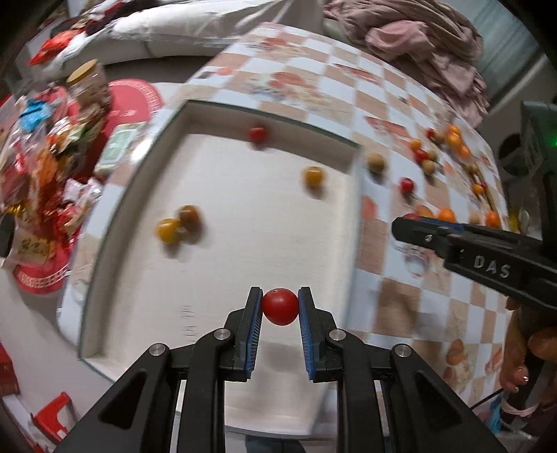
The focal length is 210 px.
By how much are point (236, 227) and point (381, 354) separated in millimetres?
159

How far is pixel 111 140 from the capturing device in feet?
1.11

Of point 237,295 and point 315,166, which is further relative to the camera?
point 315,166

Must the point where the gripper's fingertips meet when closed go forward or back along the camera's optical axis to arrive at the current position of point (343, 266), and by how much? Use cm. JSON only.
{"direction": "forward", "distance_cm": 5.5}

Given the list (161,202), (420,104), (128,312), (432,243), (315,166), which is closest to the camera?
(432,243)

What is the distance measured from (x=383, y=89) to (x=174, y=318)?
1.692 feet

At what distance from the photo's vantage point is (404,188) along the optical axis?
0.24m

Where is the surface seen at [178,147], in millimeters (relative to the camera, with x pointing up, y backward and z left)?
(103, -210, 117)

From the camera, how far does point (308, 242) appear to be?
202 millimetres

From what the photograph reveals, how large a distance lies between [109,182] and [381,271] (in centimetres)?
32.7

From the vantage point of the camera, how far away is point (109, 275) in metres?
0.15

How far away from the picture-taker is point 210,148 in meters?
0.21

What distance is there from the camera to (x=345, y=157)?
233 millimetres

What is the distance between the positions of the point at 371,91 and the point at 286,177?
292mm

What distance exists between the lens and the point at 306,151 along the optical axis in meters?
0.24

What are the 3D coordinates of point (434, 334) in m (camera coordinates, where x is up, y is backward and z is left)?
(-0.124, -0.204, -0.199)

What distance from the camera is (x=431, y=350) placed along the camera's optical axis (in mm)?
197

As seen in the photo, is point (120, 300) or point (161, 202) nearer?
point (120, 300)

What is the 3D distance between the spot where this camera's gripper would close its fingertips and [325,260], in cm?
8.2

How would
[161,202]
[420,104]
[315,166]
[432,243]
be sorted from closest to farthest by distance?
1. [432,243]
2. [161,202]
3. [315,166]
4. [420,104]

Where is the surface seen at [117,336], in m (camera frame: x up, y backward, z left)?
(-0.091, -0.141, 0.152)

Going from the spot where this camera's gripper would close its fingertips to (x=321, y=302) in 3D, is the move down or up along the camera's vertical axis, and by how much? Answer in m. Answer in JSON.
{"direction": "down", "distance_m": 0.024}

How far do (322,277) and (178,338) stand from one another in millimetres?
141

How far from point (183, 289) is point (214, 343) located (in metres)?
0.12

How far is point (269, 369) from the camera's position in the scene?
161 mm

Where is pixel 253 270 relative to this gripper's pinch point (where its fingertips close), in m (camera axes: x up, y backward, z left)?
(0.007, -0.053, 0.023)

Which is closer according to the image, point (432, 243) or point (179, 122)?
point (432, 243)
